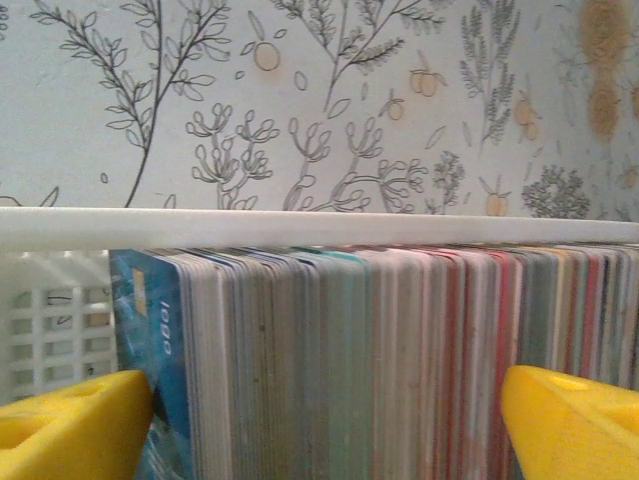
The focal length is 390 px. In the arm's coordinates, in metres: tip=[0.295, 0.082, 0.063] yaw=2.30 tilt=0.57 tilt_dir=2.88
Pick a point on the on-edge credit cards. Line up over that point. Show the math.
On-edge credit cards: at (301, 350)
Spot straight below the gripper: (327, 388)
Error right in the image ~ -0.009 m
Error up in the image ~ 0.013 m
Image right, in the arm's axes = (cos(yaw), sin(yaw)) = (cos(2.30), sin(2.30)) = (-0.666, 0.746)
Image up, in the arm's axes = (-sin(yaw), cos(yaw)) = (-0.746, -0.666)
Move = error right * image right + error up * image up = -0.009 * (-0.666, 0.746) + 0.013 * (-0.746, -0.666) = (-0.004, -0.015) m
Goal = tip + move = (0.295, 0.082) + (-0.004, -0.015) = (0.291, 0.067) m
Distance to move = sqrt((-0.004)**2 + (-0.015)**2) = 0.016 m
Lined up before the move (within 0.02 m)? 0.016 < 0.02, so yes
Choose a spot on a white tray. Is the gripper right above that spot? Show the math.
White tray: at (301, 228)
Spot straight below the gripper: (327, 388)
Error right in the image ~ -0.001 m
Error up in the image ~ 0.037 m
Image right, in the arm's axes = (cos(yaw), sin(yaw)) = (cos(2.30), sin(2.30)) = (-0.666, 0.746)
Image up, in the arm's axes = (-sin(yaw), cos(yaw)) = (-0.746, -0.666)
Move = error right * image right + error up * image up = -0.001 * (-0.666, 0.746) + 0.037 * (-0.746, -0.666) = (-0.027, -0.025) m
Goal = tip + move = (0.295, 0.082) + (-0.027, -0.025) = (0.268, 0.057) m
Distance to move = sqrt((-0.027)**2 + (-0.025)**2) = 0.037 m
Lined up (within 0.02 m)? 0.037 >= 0.02, so no
